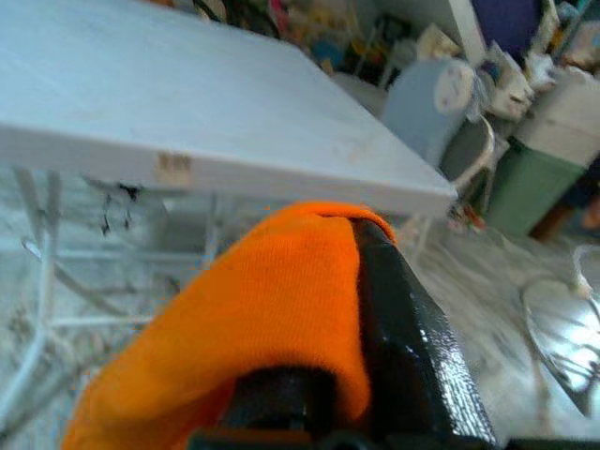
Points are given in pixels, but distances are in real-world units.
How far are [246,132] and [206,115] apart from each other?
0.171ft

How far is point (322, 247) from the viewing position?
0.221 feet

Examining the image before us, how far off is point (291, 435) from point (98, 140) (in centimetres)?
33.5

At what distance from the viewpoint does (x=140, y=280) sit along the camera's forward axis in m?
1.123

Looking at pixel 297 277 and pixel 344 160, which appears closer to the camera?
pixel 297 277

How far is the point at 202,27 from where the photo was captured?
884 mm

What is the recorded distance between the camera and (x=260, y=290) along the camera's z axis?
62 mm

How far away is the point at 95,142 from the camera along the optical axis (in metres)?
0.328

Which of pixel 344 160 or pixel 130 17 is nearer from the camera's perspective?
pixel 344 160

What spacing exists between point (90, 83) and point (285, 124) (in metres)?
0.234

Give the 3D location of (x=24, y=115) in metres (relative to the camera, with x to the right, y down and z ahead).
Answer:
(-0.230, -0.086, 0.320)

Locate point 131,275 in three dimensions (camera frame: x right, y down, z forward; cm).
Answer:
(-49.6, 16.7, 113.0)

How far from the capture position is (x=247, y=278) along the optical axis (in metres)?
0.064

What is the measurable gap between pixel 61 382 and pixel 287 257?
1013mm

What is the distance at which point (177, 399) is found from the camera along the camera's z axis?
6.7 centimetres

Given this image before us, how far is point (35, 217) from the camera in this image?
29.43 inches

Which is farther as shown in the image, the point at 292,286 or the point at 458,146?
the point at 458,146

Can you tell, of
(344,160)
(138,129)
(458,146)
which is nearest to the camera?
(138,129)

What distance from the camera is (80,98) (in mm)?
382

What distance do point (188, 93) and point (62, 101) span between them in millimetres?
163

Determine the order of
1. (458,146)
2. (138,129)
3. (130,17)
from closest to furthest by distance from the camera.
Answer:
(138,129) < (130,17) < (458,146)

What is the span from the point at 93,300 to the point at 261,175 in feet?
2.794

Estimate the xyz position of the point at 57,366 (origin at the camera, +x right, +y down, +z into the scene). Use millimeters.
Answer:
(-555, 339, 876)
